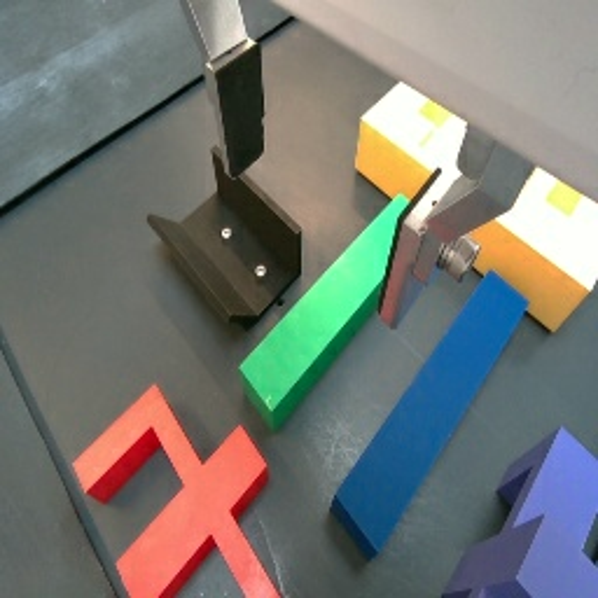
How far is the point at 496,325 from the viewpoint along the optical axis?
0.287 metres

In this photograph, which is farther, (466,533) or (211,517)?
(466,533)

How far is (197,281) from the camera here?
310 millimetres

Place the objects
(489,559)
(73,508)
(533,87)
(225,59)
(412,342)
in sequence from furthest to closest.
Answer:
(412,342) > (73,508) > (489,559) > (225,59) > (533,87)

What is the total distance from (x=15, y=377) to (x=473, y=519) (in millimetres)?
378

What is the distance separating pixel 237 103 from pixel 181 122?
329 mm

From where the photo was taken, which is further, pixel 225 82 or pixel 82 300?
pixel 82 300

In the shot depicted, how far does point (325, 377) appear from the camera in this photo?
310 millimetres

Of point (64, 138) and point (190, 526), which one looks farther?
point (64, 138)

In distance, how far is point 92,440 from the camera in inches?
11.30

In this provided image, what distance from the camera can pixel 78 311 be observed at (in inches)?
13.26

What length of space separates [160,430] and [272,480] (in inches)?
3.41

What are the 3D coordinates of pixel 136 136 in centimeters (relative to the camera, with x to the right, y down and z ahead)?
(-19.0, -14.9, 44.3)

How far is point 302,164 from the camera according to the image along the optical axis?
420 mm

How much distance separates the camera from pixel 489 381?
307mm

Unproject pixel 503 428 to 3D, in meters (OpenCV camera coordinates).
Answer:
(0.169, 0.078, 0.290)

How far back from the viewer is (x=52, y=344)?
12.71 inches

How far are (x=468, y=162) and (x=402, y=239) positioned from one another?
0.088ft

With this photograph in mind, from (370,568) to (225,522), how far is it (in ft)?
0.338

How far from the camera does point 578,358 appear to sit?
315mm

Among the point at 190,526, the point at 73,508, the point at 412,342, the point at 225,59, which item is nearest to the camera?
the point at 225,59

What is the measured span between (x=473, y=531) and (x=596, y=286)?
0.228 meters

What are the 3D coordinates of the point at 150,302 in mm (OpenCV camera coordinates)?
(-133, 3, 341)
